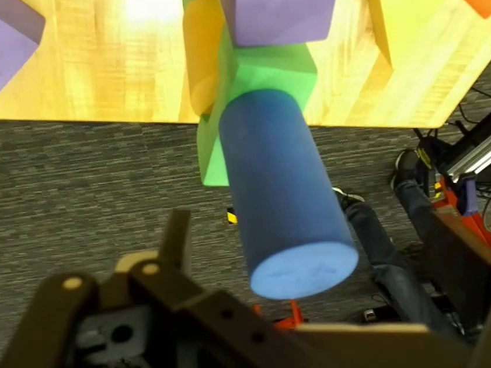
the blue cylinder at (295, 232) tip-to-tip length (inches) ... 3.4
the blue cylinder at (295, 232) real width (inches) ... 1.5
